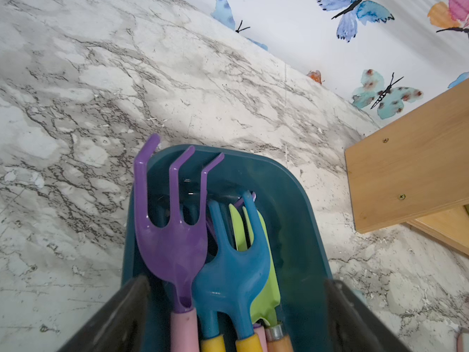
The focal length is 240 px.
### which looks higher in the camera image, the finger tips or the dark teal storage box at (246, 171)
the dark teal storage box at (246, 171)

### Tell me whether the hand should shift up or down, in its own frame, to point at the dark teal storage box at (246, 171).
down

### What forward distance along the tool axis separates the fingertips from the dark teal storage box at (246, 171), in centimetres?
14.1 centimetres

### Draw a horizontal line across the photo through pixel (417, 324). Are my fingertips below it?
no

